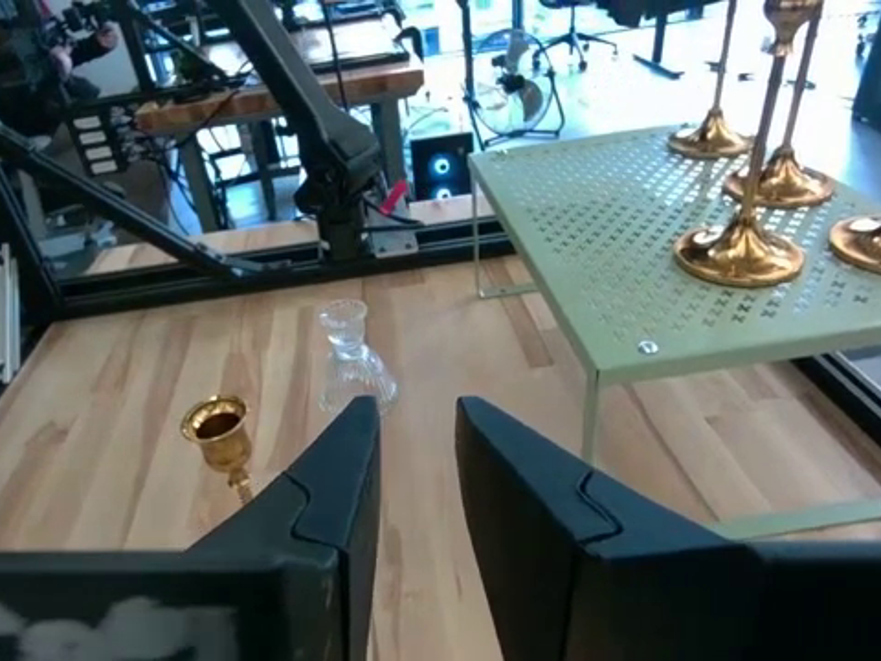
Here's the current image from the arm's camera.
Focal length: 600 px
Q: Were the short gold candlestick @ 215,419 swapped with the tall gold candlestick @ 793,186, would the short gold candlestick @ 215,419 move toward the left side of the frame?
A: no
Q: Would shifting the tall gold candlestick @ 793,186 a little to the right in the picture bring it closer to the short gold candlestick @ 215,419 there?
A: no
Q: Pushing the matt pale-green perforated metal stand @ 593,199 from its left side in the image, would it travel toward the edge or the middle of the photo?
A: the edge
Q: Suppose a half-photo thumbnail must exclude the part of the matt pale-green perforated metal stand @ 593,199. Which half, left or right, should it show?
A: left
